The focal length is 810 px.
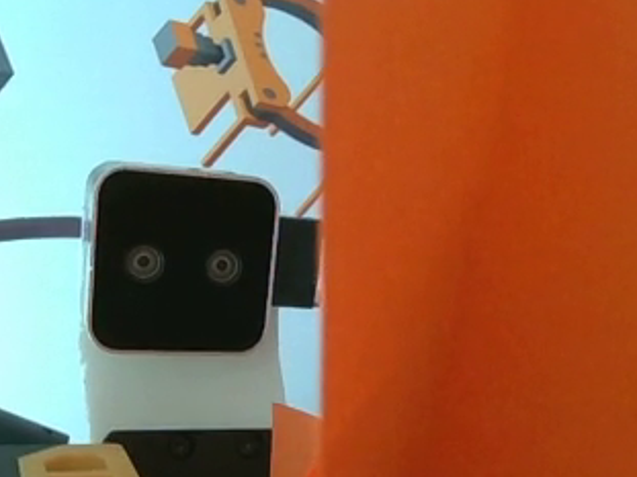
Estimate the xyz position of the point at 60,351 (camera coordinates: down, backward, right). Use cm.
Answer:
(8.4, -59.2, -19.1)

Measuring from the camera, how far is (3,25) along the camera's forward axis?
0.586 m

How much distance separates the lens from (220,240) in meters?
0.192

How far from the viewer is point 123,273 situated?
185 mm

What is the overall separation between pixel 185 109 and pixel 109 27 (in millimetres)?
77

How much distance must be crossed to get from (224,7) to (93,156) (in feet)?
0.479

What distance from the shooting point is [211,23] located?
0.616m

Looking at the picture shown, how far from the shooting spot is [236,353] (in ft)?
0.645

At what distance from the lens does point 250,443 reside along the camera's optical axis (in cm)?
18.8

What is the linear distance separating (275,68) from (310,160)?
0.240ft

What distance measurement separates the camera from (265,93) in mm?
629

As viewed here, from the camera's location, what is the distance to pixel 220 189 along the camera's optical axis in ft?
0.623

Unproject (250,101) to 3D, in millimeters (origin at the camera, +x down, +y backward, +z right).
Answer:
(-102, -628, -51)

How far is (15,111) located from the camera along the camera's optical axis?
1.939ft

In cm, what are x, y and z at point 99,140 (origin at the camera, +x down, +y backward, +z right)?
(-7.1, -61.0, -16.2)
